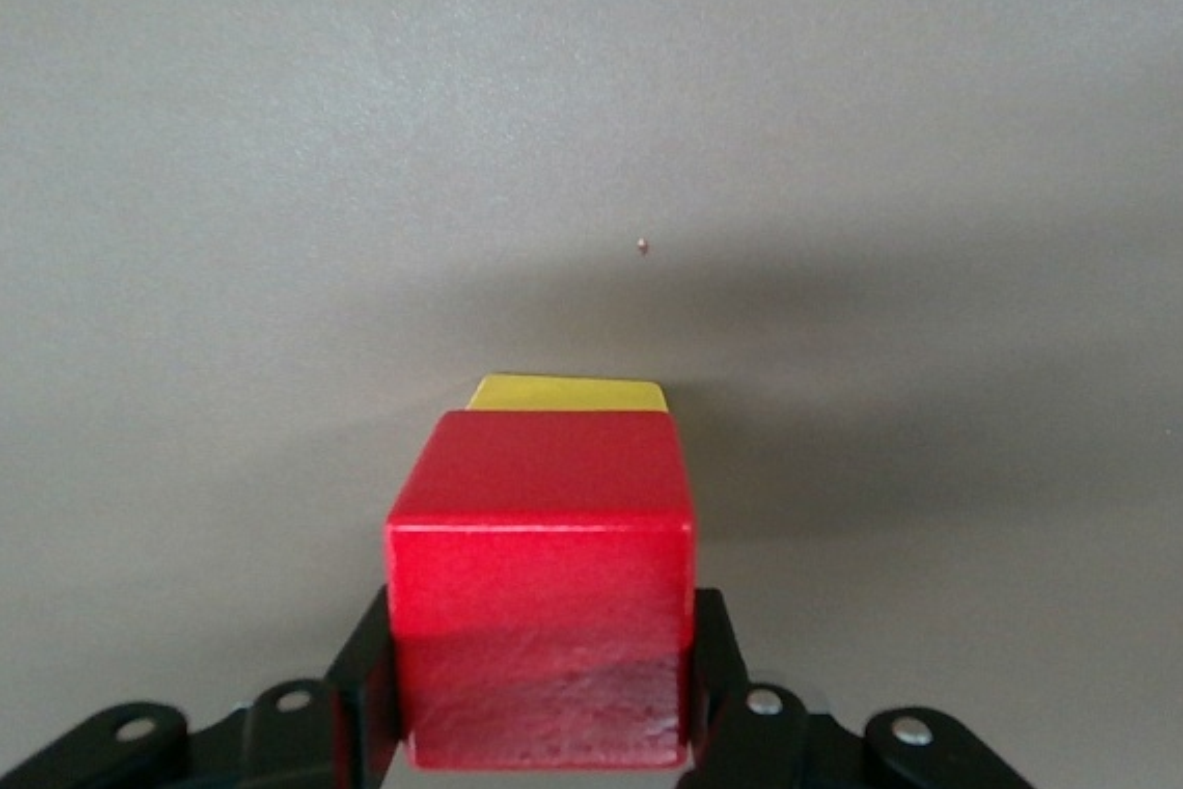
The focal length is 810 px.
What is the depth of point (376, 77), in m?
0.21
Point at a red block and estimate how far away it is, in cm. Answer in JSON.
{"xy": [540, 528], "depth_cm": 12.9}
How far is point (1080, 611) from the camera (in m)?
0.24
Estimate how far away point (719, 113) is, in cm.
21.3
